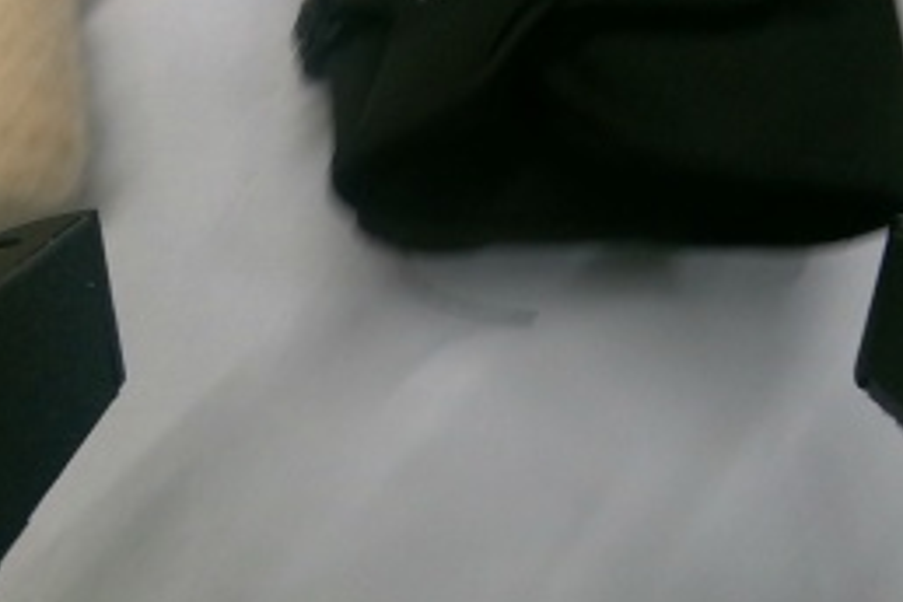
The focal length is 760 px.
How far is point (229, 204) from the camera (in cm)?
14.0
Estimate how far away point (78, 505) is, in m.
0.117
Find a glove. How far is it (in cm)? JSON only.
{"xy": [596, 26], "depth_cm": 11.2}
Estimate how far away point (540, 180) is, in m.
0.116
